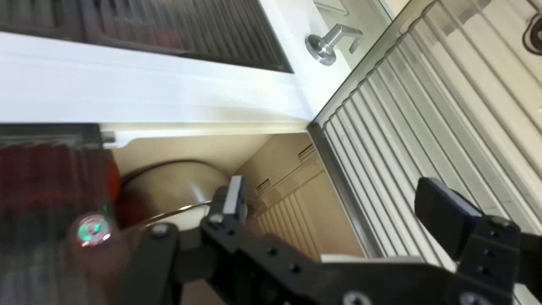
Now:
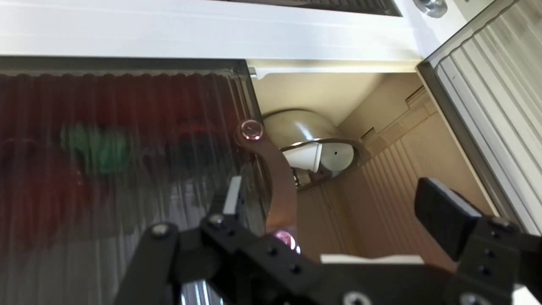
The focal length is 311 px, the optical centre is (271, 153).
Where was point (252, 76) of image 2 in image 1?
[107, 145]
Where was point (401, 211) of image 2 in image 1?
hidden
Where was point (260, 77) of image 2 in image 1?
[122, 144]
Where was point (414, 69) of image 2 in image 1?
[303, 129]
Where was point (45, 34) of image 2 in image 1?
out of view
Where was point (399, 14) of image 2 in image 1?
[291, 71]
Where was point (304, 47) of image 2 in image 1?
[180, 106]
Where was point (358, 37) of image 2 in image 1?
[245, 94]
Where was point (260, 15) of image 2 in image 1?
[124, 66]
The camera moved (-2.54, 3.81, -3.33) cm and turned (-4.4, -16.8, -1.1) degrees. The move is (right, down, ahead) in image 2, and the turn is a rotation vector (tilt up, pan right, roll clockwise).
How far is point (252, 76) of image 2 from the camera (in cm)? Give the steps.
In image 1: (107, 145)
Lens distortion: small
Without the rotation = (107, 145) rotated by (4.4, 16.8, 1.1) degrees = (210, 121)
Shift in y = 121 - 76 = 45 px
Pixels from centre = 121 - 153 = -32 px
Depth = (focal length × move down - pixels from centre × move ahead) / shift = (311 × 3.81 - (-32) × (-3.33)) / 45 = (1184.91 - 106.56) / 45 = 1078.35 / 45 = 24.0 cm
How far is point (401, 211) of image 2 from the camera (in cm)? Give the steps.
In image 1: hidden, so can't triangulate
Depth ≈ 41.7 cm
